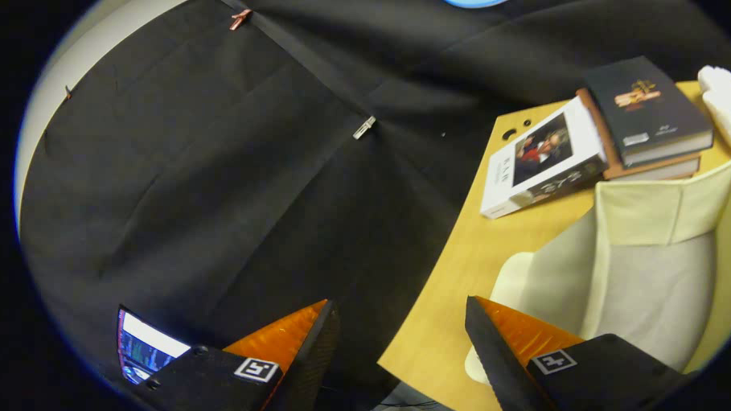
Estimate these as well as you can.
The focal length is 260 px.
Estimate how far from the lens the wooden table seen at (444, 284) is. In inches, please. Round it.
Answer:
20 in
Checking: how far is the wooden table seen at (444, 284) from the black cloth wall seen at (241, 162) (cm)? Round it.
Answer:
72 cm
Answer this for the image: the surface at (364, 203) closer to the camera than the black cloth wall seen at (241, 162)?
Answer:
No
